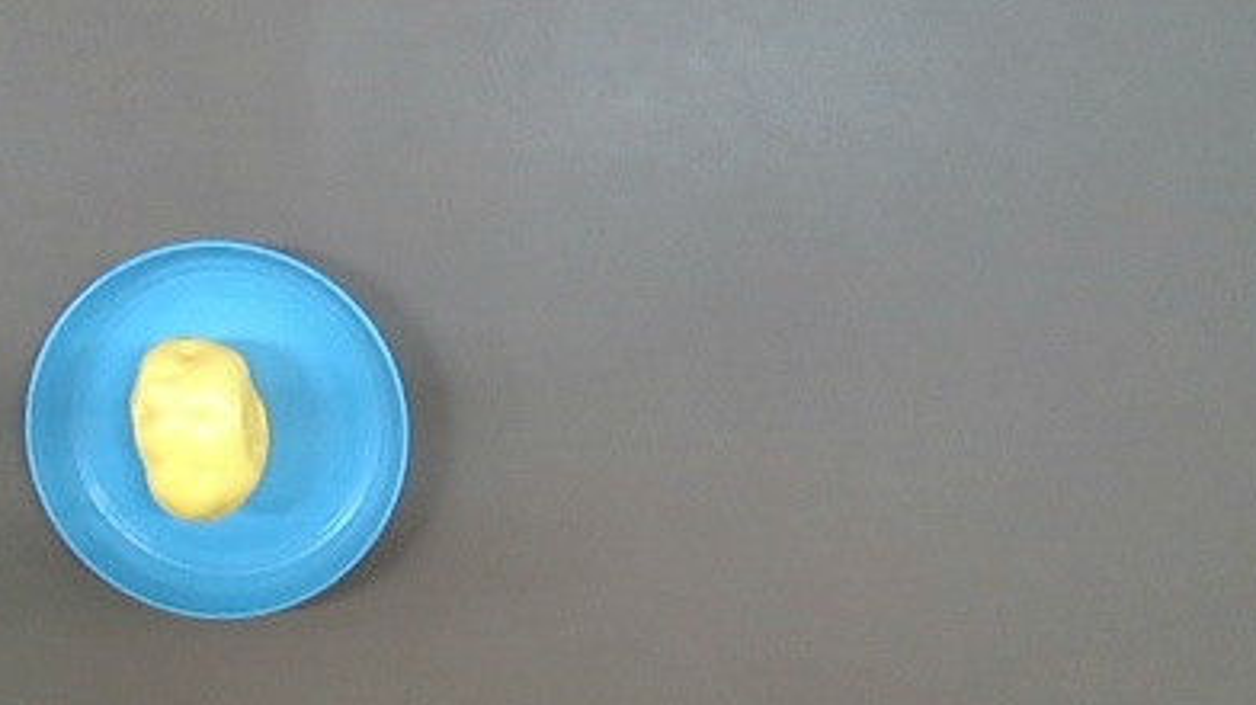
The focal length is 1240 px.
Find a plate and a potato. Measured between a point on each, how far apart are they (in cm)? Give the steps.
Plate: pixel (91, 504), depth ≈ 65.7 cm
Potato: pixel (200, 427), depth ≈ 60.6 cm
Offset in the image plane ≈ 8.4 cm
Depth offset = 65.7 − 60.6 = 5.1 cm
Total distance = √(offset in the image plane² + depth offset²) = √(8.4² + 5.1²) = 9.8 cm
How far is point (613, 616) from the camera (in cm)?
67.3
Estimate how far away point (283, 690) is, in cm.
67.8
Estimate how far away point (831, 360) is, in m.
0.658
